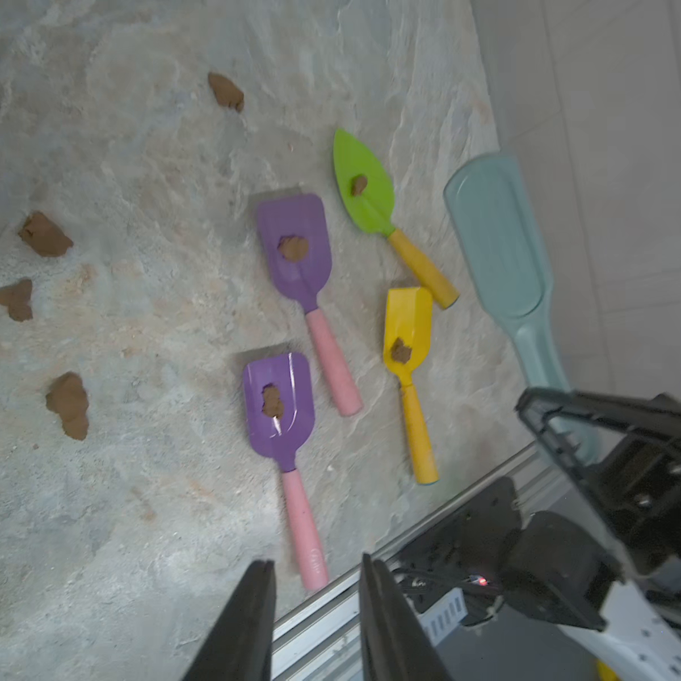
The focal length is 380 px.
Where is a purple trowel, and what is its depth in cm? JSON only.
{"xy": [280, 407], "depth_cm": 34.7}
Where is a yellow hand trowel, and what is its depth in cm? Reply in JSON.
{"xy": [408, 315], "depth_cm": 42.1}
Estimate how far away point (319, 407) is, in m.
0.383
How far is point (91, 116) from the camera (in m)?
0.292
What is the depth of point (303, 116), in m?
0.385
